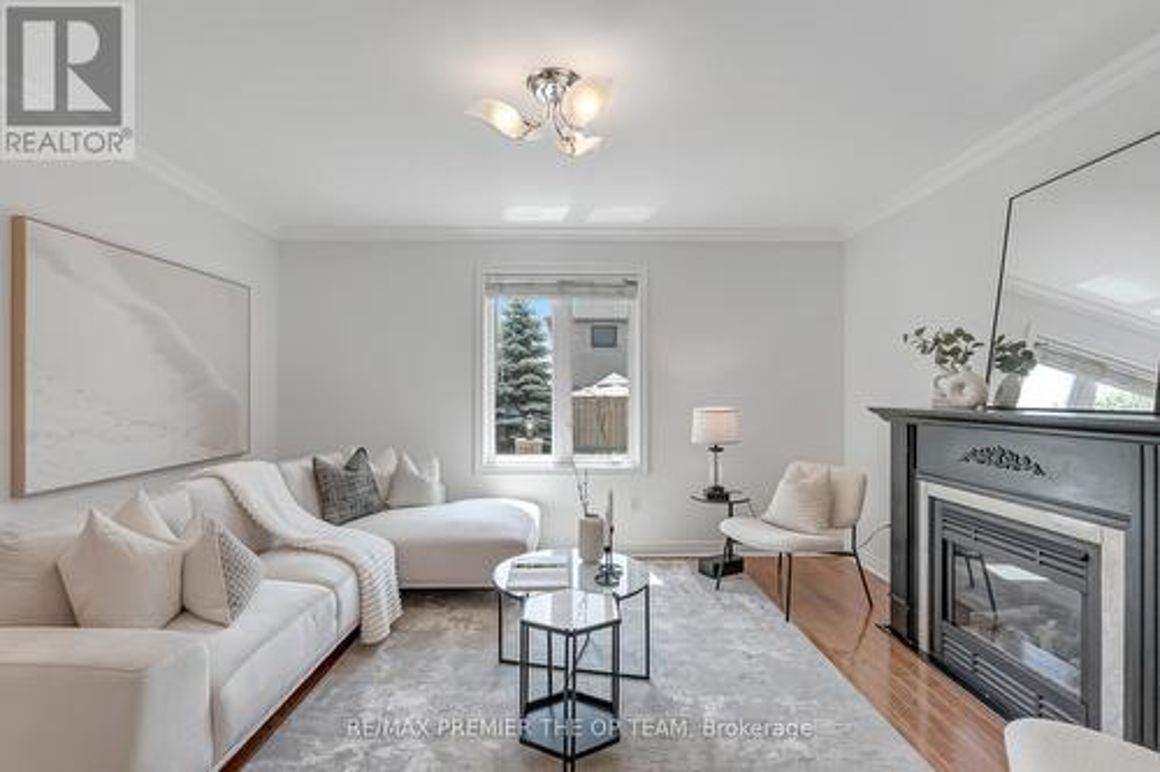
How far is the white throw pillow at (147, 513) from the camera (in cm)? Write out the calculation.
Opposite edges: (133, 493), (174, 541)
Real size ≈ 24.1 cm
Apparent size = sqrt((174 - 133)^2 + (541 - 493)^2) = 63 px
Focal length ≈ 610 px
Distance = focal length * real size / apparent size = 610 * 24.1 / 63 = 233.3 cm
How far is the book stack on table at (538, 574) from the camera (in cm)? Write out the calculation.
Opposite edges: (506, 578), (570, 575)
Real size ≈ 29.7 cm
Apparent size = sqrt((570 - 506)^2 + (578 - 575)^2) = 64 px
Distance = focal length * real size / apparent size = 610 * 29.7 / 64 = 283.1 cm
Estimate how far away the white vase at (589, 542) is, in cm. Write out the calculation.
Opposite edges: (590, 514), (590, 565)
Real size ≈ 24.4 cm
Apparent size = 565 - 514 = 51 px
Distance = focal length * real size / apparent size = 610 * 24.4 / 51 = 291.8 cm
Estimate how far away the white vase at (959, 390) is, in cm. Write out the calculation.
Opposite edges: (932, 388), (987, 388)
Real size ≈ 25.9 cm
Apparent size = 987 - 932 = 55 px
Distance = focal length * real size / apparent size = 610 * 25.9 / 55 = 287.3 cm
